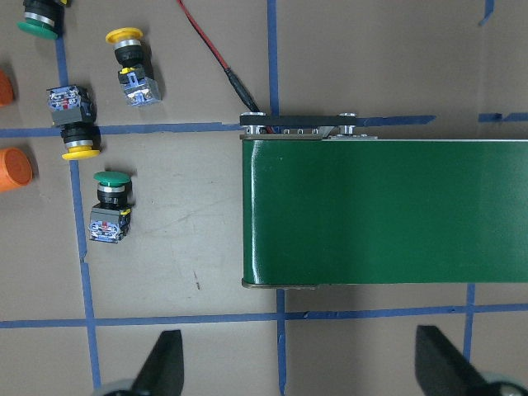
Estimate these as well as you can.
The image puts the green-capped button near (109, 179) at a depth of 423mm.
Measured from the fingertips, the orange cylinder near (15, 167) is 404mm away.
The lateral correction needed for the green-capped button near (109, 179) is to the left.
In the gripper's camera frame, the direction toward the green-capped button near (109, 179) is up.
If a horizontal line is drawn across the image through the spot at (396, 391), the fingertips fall above it.
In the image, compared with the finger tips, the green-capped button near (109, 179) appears higher.
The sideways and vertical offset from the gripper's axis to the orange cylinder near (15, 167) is 293mm left and 63mm up.
